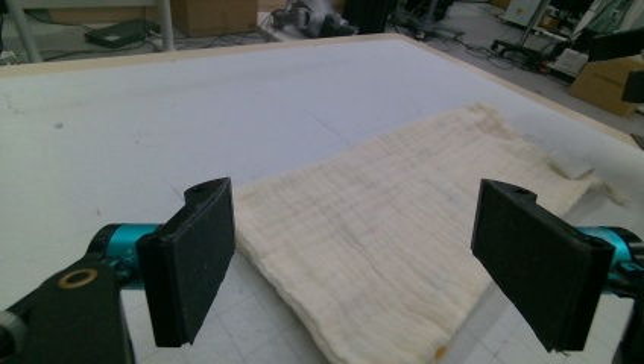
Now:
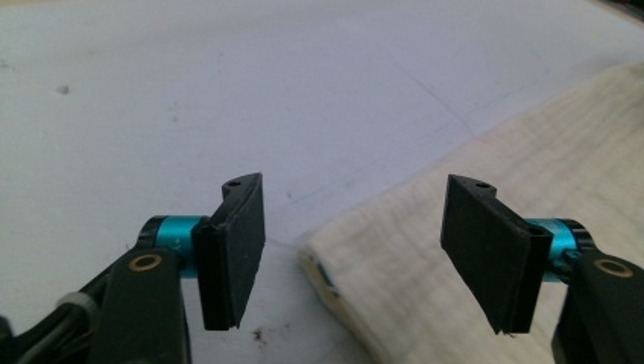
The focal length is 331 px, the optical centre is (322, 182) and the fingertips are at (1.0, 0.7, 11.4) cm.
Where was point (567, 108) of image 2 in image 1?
[415, 130]
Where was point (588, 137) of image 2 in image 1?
[429, 147]
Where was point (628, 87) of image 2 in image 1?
[463, 118]
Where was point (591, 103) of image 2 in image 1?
[435, 128]
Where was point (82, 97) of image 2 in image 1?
[71, 130]
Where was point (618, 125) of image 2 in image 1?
[454, 140]
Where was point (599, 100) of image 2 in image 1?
[441, 126]
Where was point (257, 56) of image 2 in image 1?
[200, 104]
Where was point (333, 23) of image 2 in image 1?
[258, 83]
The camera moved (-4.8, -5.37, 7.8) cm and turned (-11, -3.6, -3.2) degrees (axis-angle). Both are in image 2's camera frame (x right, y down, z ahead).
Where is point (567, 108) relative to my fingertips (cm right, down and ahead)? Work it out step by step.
In image 1: (415, 130)
Lens distortion: small
With the camera's turn undone = (415, 130) rotated by (11, 3.6, 3.2) degrees = (448, 67)
Shift in x = 448 - 567 = -119 px
Pixels from centre = 448 - 322 = 126 px
Depth = (focal length · move right - pixels from centre · move ahead) / shift = (331 · (-4.8) - 126 · 7.8) / (-119) = (-1588.8 - 982.8) / (-119) = -2571.6 / (-119) = 21.6 cm
Right of the camera ≈ 16.2 cm
Down from the camera ≈ -4.9 cm
Offset = (right, down, depth) - fingertips = (16.2, -4.9, 21.6) - (1.0, 0.7, 11.4) = (15.2, -5.6, 10.2) cm
Would closing now pinch that exact spot? no
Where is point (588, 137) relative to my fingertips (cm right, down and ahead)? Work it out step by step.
In image 1: (429, 147)
Lens distortion: small
With the camera's turn undone = (429, 147) rotated by (11, 3.6, 3.2) degrees = (461, 86)
Shift in x = 461 - 588 = -127 px
Pixels from centre = 461 - 322 = 139 px
Depth = (focal length · move right - pixels from centre · move ahead) / shift = (331 · (-4.8) - 139 · 7.8) / (-127) = (-1588.8 - 1084.2) / (-127) = -2673 / (-127) = 21.0 cm
Right of the camera ≈ 17.1 cm
Down from the camera ≈ -2.9 cm
Offset = (right, down, depth) - fingertips = (17.1, -2.9, 21.0) - (1.0, 0.7, 11.4) = (16.1, -3.6, 9.6) cm
Would closing now pinch that exact spot? no
